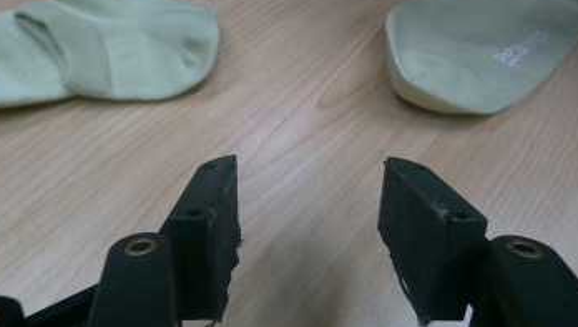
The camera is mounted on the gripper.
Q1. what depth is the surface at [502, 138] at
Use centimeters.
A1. 15.9 centimeters

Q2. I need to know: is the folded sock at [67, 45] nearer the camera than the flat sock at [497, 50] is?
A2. yes

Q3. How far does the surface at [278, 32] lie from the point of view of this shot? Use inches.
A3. 7.5 inches

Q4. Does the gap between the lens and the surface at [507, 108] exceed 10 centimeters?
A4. yes

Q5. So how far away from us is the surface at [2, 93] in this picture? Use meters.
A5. 0.146 meters

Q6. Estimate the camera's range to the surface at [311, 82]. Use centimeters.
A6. 17.2 centimeters

